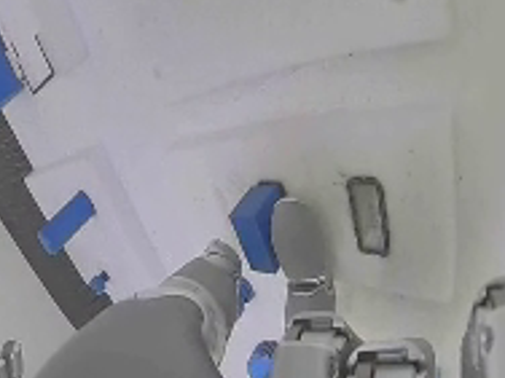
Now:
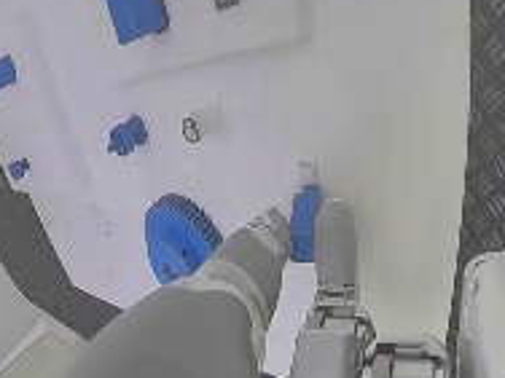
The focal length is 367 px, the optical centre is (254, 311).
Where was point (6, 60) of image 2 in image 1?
[81, 196]
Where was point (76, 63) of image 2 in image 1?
[169, 214]
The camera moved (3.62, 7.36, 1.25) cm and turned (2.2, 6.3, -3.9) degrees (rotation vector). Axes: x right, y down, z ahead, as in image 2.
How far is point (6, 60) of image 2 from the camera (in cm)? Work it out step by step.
Match in image 1: (81, 196)
Lens distortion: too large to triangulate
Depth ≈ 18.7 cm
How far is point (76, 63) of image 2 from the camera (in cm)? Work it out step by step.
Match in image 1: (169, 214)
Lens distortion: too large to triangulate
Depth ≈ 17.4 cm
